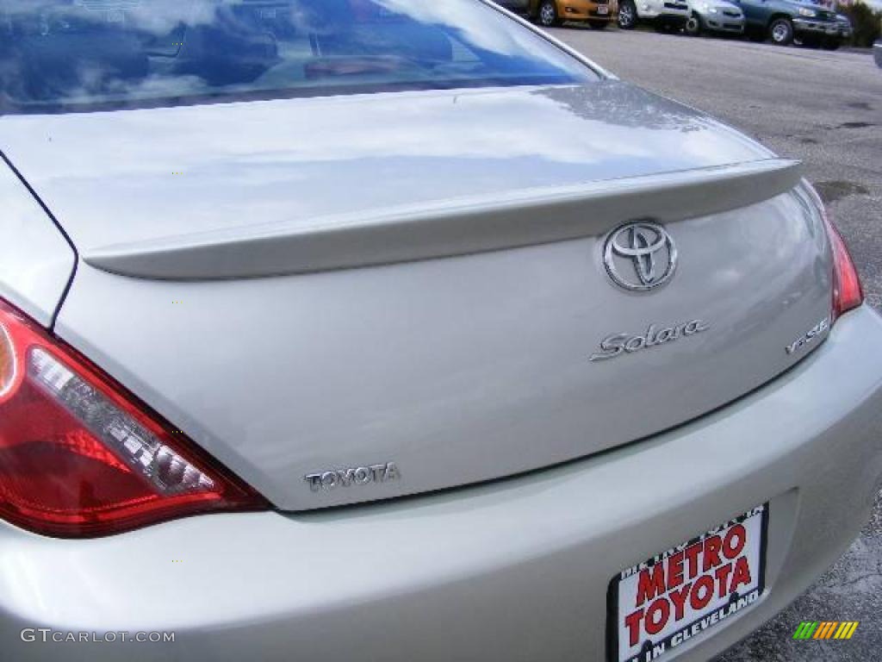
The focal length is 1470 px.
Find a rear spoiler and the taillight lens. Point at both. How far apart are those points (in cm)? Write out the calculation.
Rear spoiler: at (447, 222), depth ≈ 218.4 cm
Taillight lens: at (842, 273), depth ≈ 292.5 cm
Gap in the image plane ≈ 79.2 cm
Depth gap = 292.5 - 218.4 = 74.1 cm
Total distance = sqrt(gap in the image plane^2 + depth gap^2) = sqrt(79.2^2 + 74.1^2) = 108.5 cm
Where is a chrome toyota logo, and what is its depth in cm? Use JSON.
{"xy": [639, 256], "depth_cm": 231.3}
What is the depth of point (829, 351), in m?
2.734
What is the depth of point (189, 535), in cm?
207.4
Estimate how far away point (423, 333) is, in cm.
215.9
